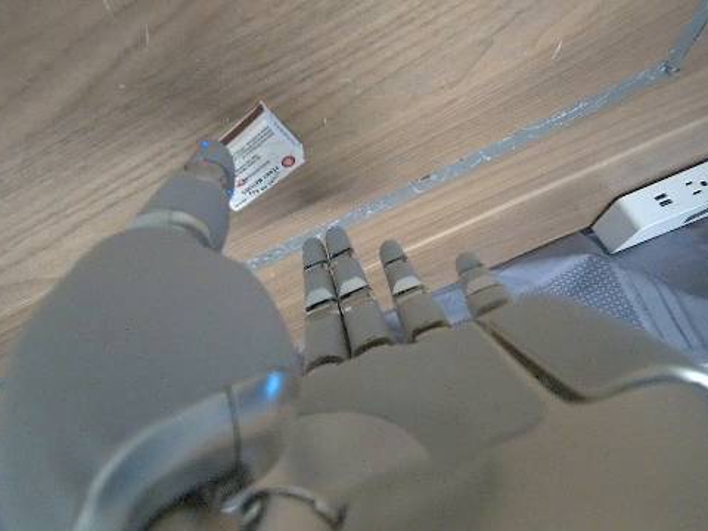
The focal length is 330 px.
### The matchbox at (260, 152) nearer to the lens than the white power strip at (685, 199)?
Yes.

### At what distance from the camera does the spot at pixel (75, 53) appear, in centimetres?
11.5

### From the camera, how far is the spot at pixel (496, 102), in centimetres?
21.5

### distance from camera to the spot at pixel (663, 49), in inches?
9.1

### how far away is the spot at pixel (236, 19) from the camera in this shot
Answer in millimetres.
127

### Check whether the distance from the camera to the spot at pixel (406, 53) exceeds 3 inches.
Yes.

